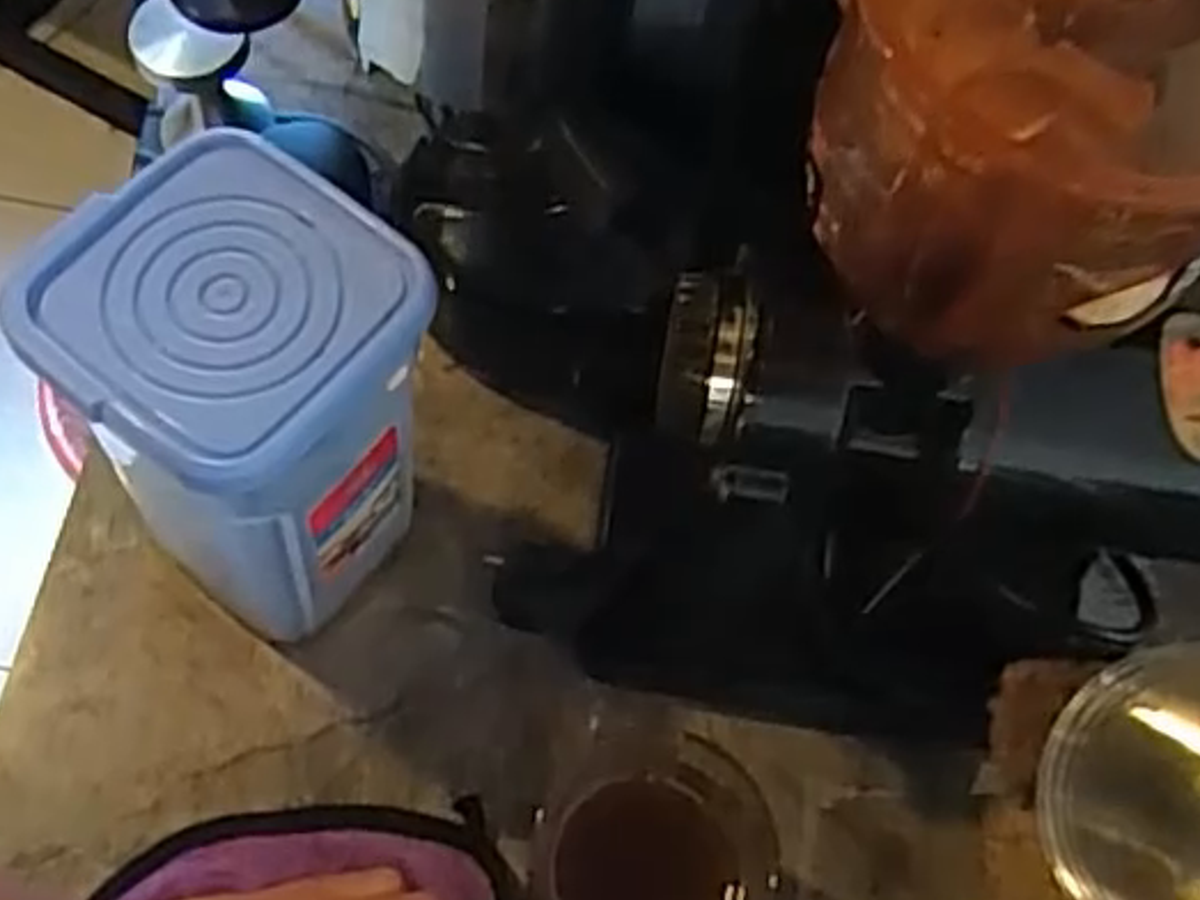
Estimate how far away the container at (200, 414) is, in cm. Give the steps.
Endpoints: (68, 214), (399, 545)
True span ≈ 17.2 cm
Span in the image = √((399 − 68)² + (545 − 214)²) = 468 px
Focal length ≈ 1340 px
Distance = focal length × true span / span in the image = 1340 × 17.2 / 468 = 49.2 cm
